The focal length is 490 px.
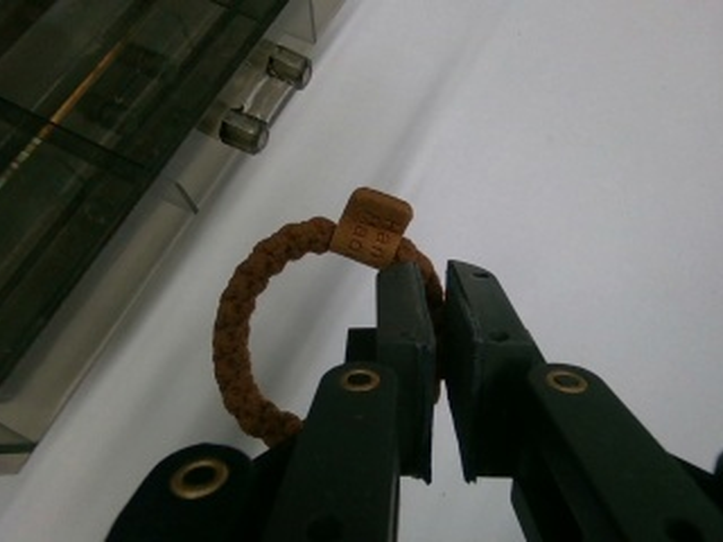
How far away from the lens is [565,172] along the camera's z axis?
234 mm

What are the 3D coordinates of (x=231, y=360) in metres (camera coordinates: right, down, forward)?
(-0.025, 0.017, 0.097)

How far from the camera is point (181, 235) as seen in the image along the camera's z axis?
226 millimetres

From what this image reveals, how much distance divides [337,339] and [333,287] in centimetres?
2.3

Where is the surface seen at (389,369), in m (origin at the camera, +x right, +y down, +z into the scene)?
(0.004, 0.014, 0.072)

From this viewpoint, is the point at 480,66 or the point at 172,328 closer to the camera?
the point at 172,328

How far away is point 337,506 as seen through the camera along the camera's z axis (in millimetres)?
50

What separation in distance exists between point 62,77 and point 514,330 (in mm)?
163

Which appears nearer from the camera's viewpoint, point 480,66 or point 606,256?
point 606,256

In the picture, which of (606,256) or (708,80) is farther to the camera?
(708,80)

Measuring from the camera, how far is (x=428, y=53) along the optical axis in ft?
0.845

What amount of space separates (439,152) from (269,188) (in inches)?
3.28

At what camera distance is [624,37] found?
261 mm

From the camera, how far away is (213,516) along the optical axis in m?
0.052

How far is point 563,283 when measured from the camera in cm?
21.6

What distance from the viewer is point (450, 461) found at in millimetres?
192

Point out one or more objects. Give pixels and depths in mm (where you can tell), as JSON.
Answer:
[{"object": "drawer box", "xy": [46, 170]}, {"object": "small square tag", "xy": [376, 226], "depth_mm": 93}, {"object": "brown braided bracelet", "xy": [242, 328]}]

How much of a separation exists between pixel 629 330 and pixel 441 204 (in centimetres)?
10.1
